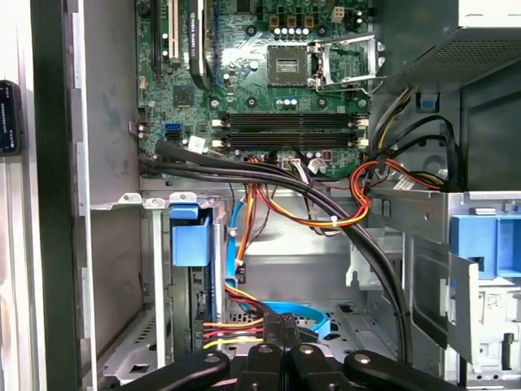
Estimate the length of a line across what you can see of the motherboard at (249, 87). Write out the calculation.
True size ~ 22.8 cm
Edges: (138, 87), (358, 87)
Size in the image = 358 - 138 = 220 px
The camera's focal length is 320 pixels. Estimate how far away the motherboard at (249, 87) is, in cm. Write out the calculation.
Depth = focal length * true size / size in the image = 320 * 22.8 / 220 = 33.2 cm
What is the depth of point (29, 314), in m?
0.36
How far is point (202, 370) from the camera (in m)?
0.10
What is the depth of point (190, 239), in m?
0.21
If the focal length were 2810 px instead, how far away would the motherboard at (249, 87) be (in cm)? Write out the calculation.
Depth = focal length * true size / size in the image = 2810 * 22.8 / 220 = 291.2 cm
